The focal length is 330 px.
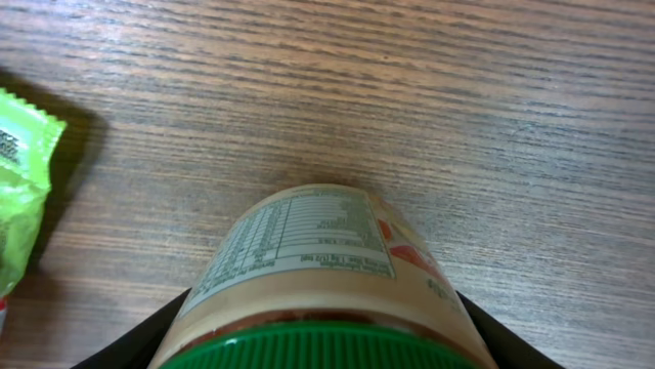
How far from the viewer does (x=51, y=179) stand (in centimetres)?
11.7

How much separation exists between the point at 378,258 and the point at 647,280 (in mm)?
145

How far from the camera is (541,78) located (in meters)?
0.109

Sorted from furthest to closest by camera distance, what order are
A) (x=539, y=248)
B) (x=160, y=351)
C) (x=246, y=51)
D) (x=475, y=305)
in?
1. (x=539, y=248)
2. (x=246, y=51)
3. (x=475, y=305)
4. (x=160, y=351)

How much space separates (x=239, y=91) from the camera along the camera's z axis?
0.354 feet

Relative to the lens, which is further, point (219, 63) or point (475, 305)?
point (219, 63)

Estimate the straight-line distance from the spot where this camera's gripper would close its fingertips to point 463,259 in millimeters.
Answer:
67

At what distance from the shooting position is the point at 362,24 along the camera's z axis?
0.102 meters

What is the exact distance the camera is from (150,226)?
12.4cm

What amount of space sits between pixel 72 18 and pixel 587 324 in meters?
0.228

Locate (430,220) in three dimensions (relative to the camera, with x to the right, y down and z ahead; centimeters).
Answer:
(4.0, 1.4, 12.6)

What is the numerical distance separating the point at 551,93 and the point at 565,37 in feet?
0.057

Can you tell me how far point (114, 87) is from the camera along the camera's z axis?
107 mm

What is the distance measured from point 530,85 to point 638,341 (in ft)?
0.439

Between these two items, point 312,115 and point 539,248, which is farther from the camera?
point 539,248

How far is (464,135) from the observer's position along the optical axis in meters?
0.115

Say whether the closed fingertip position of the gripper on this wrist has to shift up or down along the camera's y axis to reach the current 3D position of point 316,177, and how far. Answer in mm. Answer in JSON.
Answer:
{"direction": "up", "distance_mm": 37}

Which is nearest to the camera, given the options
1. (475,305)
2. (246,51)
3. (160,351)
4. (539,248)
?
(160,351)

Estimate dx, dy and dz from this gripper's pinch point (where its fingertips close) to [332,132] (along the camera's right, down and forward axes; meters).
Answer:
(0.003, -0.052, 0.019)

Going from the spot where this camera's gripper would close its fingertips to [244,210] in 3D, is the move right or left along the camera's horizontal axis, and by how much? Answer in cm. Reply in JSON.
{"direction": "left", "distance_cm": 2.9}

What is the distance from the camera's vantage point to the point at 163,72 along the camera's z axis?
105 millimetres

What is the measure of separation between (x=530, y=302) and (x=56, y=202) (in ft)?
0.630

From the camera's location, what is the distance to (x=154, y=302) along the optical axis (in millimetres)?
136

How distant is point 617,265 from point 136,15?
0.200 meters

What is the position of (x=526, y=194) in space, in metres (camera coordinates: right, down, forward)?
(0.076, 0.004, 0.123)

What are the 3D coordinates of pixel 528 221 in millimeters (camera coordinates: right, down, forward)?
(79, 15, 127)

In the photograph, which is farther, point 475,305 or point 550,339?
point 550,339
